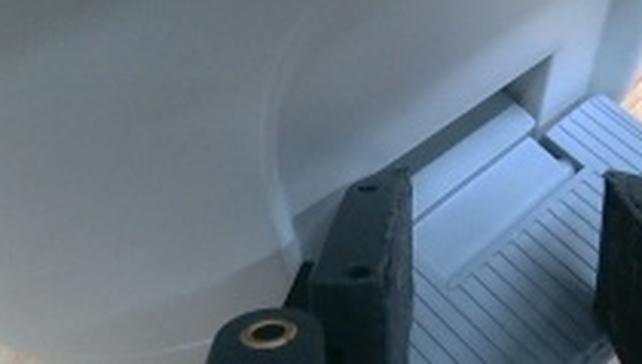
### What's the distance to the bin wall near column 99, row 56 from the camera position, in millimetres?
56 millimetres

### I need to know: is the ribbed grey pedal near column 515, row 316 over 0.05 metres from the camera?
yes

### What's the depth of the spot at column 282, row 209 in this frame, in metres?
0.081 metres

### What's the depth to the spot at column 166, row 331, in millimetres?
91 millimetres

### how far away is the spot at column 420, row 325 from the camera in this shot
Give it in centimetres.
9.7 centimetres

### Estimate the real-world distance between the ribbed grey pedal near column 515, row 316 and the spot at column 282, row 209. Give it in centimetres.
4.0 centimetres

